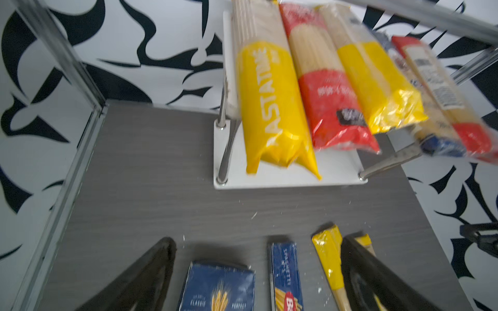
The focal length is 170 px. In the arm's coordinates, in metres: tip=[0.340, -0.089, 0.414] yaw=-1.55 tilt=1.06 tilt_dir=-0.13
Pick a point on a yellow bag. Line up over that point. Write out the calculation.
Yellow bag: pixel (277, 138)
Where the gripper would land: (214, 264)
Error right in the picture ~ 0.023 m
Error up in the picture ~ 0.078 m
Picture right, in the arm's axes = (cos(yaw), sin(yaw)) = (cos(-1.55), sin(-1.55)) = (0.021, -1.000)
Picture up, in the arm's axes = (-sin(yaw), cos(yaw)) = (1.000, 0.021)
Move = error right * picture right + error up * picture up = 0.023 * (0.021, -1.000) + 0.078 * (1.000, 0.021) = (0.078, -0.021) m
Target = tip + move = (0.340, -0.089) + (0.078, -0.021) = (0.418, -0.110) m
Distance to move = sqrt(0.078**2 + (-0.021)**2) = 0.081 m
Already lined up (within 0.02 m)? 0.081 >= 0.02, so no
